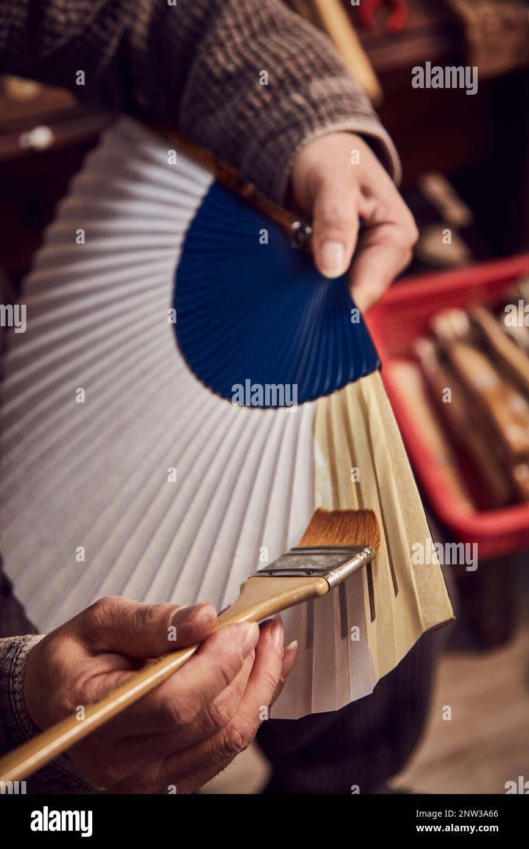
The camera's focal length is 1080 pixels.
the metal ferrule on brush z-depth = 58.0 cm
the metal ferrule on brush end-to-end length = 6.5 cm
